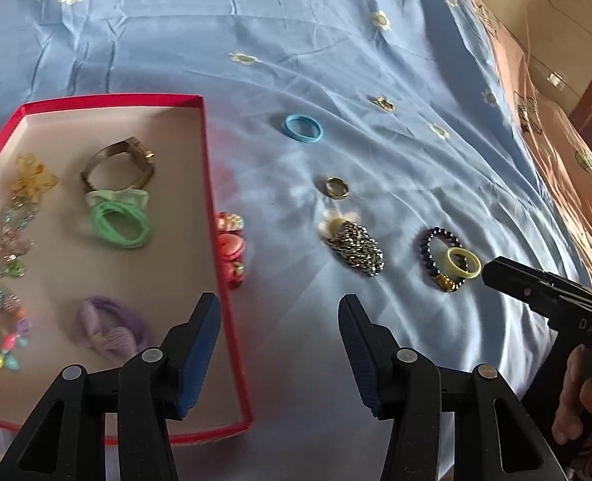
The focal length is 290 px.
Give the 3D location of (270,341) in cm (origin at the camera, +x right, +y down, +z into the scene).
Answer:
(-1.4, 5.9, 16.1)

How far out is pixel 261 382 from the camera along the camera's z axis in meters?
0.14

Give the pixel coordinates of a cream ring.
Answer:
(463,262)

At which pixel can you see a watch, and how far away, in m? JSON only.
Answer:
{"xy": [119, 161], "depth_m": 0.204}

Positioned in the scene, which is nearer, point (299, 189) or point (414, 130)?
point (299, 189)

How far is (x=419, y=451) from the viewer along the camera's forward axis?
0.04 metres

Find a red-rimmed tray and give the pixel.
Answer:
[200, 144]

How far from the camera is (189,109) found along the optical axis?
258 mm

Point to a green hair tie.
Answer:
(121, 224)

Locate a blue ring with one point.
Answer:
(302,127)

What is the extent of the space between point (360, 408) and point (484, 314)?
149 millimetres

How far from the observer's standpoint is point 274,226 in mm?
217

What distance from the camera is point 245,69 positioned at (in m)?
0.34

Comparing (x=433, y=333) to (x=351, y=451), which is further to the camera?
(x=433, y=333)

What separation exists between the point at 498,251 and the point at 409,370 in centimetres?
27.9

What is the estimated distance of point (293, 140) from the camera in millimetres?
283

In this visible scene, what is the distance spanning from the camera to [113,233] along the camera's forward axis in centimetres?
16.3

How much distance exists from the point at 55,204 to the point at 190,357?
18.6 cm

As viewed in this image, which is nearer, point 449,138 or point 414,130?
point 414,130

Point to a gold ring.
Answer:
(338, 188)

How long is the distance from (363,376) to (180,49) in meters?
0.45

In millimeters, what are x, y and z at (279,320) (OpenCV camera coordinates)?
(-10, 48, 170)

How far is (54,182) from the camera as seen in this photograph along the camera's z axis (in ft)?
0.55
